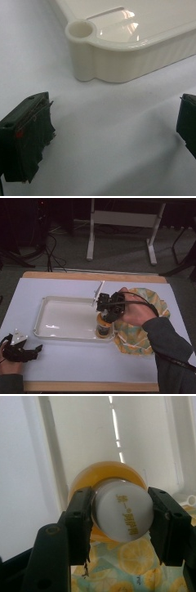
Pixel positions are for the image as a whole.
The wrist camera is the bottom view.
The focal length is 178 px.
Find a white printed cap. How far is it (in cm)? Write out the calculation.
Location: (123, 513)
Edge pixels: (123, 480), (123, 541)
Span in pixels = 541 − 480 = 61 px
Real span ≈ 3.2 cm
Depth = focal length × real span ÷ span in pixels = 178 × 3.2 ÷ 61 = 9.3 cm
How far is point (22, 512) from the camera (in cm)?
24.1
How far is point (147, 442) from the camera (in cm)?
27.4
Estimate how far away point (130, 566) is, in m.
0.188
